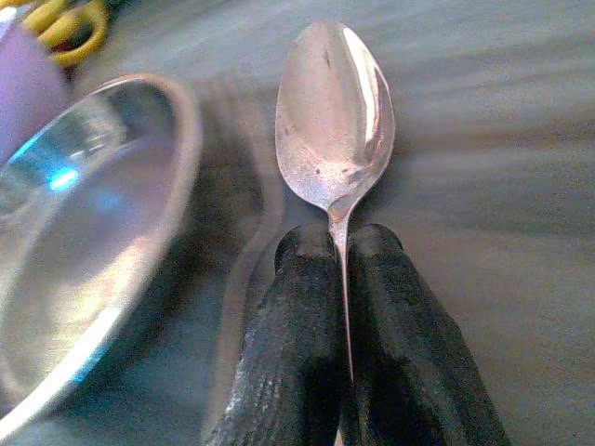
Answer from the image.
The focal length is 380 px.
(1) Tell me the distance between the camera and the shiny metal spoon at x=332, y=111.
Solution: 12.2 centimeters
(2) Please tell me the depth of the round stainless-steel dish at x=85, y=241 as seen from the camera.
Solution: 17.3 centimeters
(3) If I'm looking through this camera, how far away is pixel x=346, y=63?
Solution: 12.5 centimeters
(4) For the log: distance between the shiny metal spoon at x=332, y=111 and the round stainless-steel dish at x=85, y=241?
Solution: 13.0 centimeters
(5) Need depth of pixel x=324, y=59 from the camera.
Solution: 12.7 centimeters
